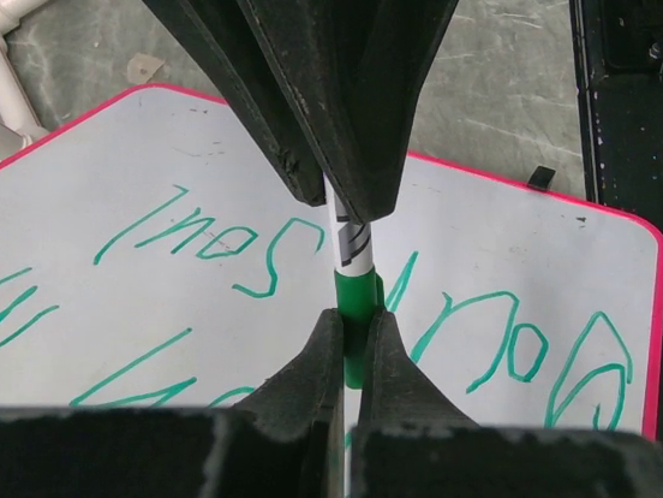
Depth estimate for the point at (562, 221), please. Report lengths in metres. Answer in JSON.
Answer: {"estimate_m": 0.314}
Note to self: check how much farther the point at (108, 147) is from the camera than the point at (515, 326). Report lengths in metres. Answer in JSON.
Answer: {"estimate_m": 0.126}
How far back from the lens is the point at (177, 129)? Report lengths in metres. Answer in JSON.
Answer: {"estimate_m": 0.400}
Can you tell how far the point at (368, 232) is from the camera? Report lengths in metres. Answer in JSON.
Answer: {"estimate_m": 0.125}
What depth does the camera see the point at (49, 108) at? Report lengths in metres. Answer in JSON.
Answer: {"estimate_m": 0.511}
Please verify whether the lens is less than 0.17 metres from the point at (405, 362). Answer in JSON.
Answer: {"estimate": true}
